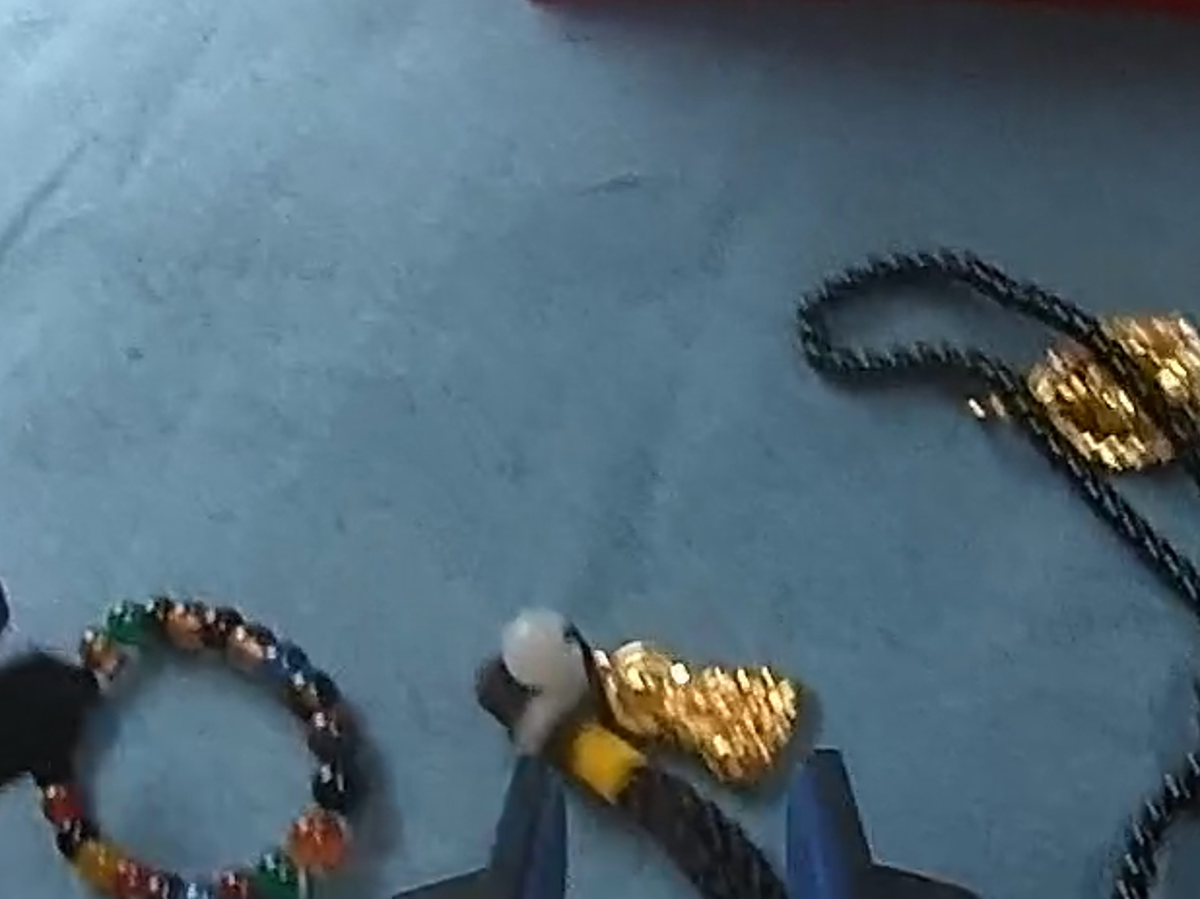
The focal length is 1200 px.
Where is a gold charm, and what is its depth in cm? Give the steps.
Pixel: (731, 715)
Edge pixels: (602, 697), (793, 734)
Size in pixels = √((793 - 602)² + (734 - 697)²) = 195 px
Physical size ≈ 2.6 cm
Depth = focal length × physical size / size in pixels = 1200 × 2.6 / 195 = 16.0 cm
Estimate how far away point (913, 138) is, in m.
0.179
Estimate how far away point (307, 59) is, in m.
0.245
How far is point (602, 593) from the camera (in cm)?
16.6
